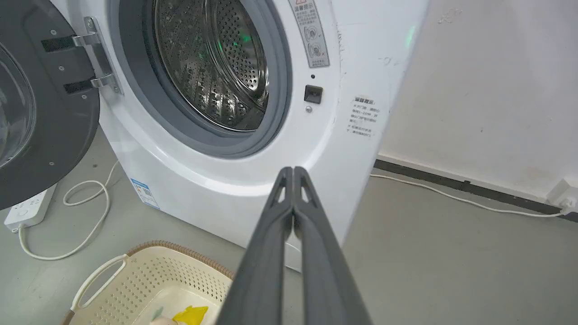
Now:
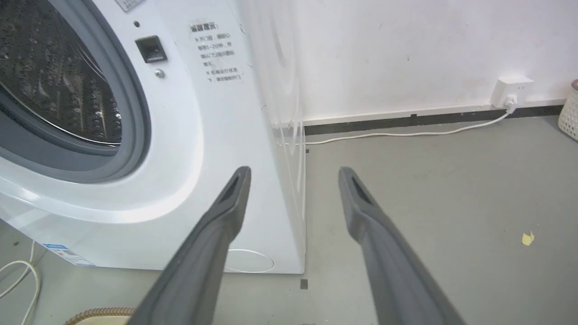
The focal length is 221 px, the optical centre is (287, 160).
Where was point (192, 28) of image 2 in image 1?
[356, 98]
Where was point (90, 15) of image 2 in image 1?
[284, 59]
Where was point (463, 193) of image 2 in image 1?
[490, 272]
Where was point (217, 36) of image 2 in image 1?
[370, 108]
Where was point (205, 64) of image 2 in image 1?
[350, 120]
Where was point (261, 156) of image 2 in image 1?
[351, 187]
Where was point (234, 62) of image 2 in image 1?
[372, 126]
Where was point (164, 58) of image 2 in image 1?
[318, 102]
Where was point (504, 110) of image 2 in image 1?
[558, 209]
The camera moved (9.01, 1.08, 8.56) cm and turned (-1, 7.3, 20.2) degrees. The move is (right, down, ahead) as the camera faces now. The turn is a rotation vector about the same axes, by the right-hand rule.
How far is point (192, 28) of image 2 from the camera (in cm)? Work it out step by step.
In image 1: (356, 98)
Lens distortion: small
Without the rotation = (356, 98) rotated by (1, -7.3, -20.2) degrees = (301, 81)
Shift in x = 301 - 192 = 109 px
Pixels from centre = 301 - 287 = 14 px
Depth = (focal length * move right - pixels from centre * move ahead) / shift = (221 * 9.01 - 14 * 8.56) / 109 = (1991.21 - 119.84) / 109 = 1871.37 / 109 = 17.2 cm
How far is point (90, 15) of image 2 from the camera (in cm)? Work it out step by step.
In image 1: (284, 59)
Lens distortion: too large to triangulate
Depth by eye: about 18.4 cm
